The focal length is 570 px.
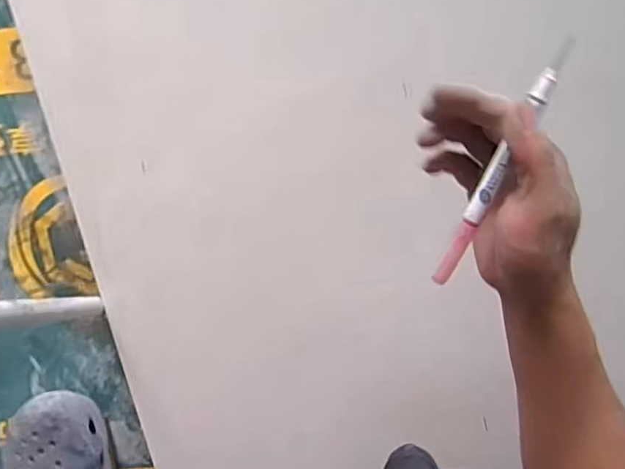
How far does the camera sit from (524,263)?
0.319 meters

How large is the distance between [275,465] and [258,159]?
0.321 meters

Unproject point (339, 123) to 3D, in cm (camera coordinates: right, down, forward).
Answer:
(3.2, -11.0, 58.0)

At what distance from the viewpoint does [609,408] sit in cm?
35.5

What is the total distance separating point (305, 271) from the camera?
0.610 metres

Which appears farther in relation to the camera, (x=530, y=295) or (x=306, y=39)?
(x=306, y=39)

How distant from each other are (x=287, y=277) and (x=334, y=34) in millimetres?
251

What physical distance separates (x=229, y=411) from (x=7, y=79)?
421 millimetres

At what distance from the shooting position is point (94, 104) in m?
0.596

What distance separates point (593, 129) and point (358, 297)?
0.980 feet

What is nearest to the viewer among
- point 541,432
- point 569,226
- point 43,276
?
point 569,226

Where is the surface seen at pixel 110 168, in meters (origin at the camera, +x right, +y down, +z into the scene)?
(-0.188, -0.061, 0.597)

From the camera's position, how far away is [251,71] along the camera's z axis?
1.953ft

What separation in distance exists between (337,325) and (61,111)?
33.8 centimetres

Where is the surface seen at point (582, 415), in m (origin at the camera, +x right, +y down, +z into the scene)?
(0.186, 0.124, 0.357)

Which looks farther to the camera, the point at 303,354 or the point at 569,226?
the point at 303,354

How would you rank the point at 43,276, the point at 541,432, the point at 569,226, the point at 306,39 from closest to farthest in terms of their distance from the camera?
the point at 569,226 < the point at 541,432 < the point at 306,39 < the point at 43,276

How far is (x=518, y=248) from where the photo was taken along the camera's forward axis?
315 millimetres

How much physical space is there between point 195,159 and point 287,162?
3.49 inches

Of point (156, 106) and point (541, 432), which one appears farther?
point (156, 106)

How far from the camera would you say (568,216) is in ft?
1.010

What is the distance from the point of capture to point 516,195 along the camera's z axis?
0.315m

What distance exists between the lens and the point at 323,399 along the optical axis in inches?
24.04
